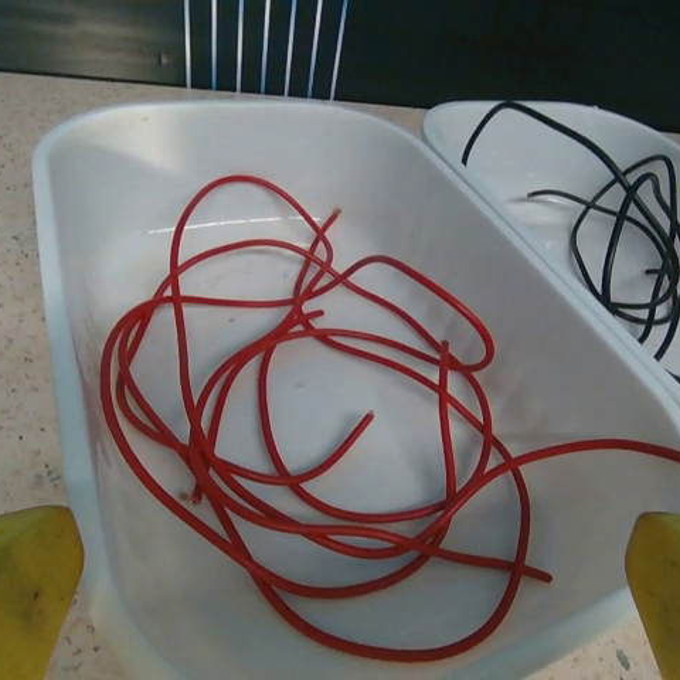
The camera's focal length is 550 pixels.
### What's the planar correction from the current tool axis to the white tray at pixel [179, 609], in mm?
Left by 49 millimetres, down by 68 millimetres.

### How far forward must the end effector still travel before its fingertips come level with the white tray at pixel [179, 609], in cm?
3.6 centimetres.

